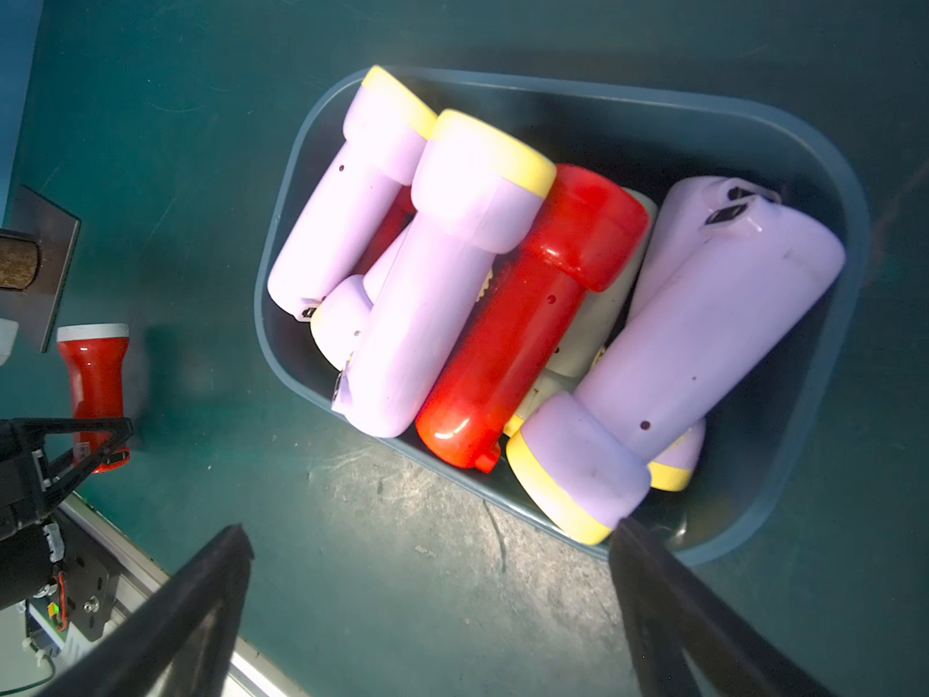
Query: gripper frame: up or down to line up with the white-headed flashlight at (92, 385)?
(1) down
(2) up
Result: 1
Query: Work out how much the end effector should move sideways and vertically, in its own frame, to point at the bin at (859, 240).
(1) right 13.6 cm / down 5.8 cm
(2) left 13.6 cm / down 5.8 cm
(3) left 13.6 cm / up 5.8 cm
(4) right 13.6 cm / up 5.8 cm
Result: 4
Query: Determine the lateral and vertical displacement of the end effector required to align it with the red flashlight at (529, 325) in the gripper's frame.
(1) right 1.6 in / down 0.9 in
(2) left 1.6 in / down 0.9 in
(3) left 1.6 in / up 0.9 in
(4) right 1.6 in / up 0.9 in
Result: 4
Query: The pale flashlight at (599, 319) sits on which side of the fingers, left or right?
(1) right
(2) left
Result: 1
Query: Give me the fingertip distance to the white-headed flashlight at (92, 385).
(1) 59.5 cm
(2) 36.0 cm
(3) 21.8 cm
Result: 2
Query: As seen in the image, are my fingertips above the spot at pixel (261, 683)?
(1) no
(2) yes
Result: 2
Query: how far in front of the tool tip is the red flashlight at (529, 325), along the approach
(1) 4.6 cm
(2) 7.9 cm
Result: 2
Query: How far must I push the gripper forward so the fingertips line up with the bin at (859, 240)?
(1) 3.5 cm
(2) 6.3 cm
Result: 2
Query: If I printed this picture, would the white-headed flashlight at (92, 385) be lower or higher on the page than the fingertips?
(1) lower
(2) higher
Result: 2
